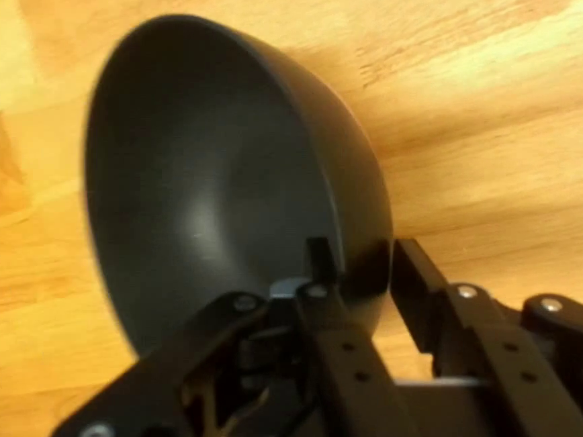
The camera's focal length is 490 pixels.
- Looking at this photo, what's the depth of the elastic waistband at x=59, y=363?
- Not in view
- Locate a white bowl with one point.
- Not in this picture
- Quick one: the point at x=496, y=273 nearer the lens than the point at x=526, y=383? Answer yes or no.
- No
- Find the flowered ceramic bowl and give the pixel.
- Not in the image
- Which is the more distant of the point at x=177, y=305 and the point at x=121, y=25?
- The point at x=121, y=25
